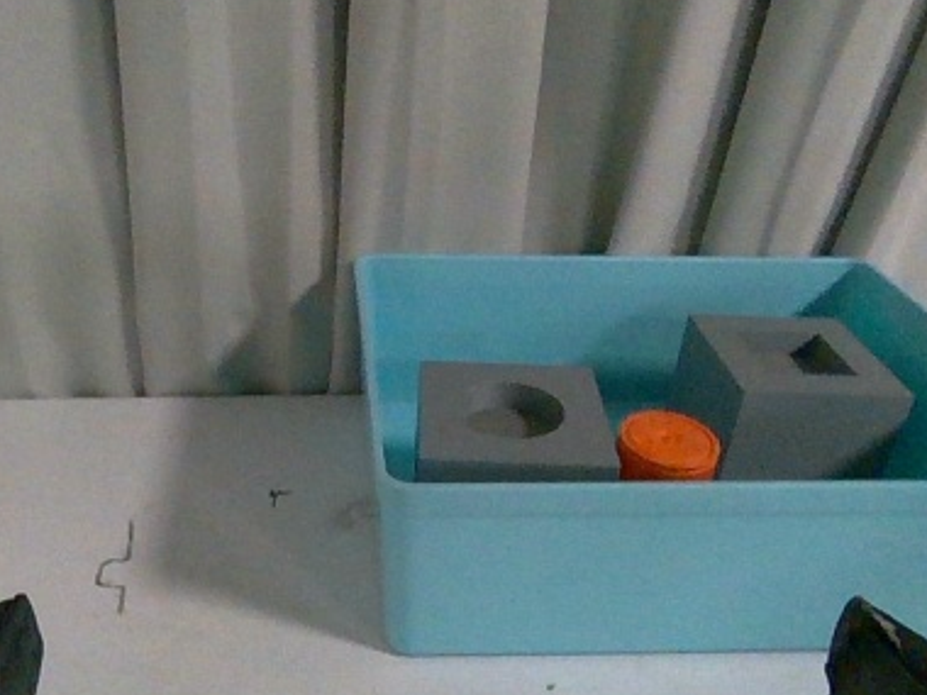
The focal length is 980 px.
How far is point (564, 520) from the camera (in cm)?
39.3
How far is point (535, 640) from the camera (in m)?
0.44
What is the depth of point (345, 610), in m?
0.47
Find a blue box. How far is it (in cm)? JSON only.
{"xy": [801, 559], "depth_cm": 41.0}
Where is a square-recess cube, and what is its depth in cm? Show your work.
Pixel: (498, 425)
Edge pixels: (418, 421), (606, 421)
Size in pixels = 606 - 418 = 188 px
Physical size ≈ 8.9 cm
Depth = focal length * physical size / size in pixels = 980 * 8.9 / 188 = 46.4 cm
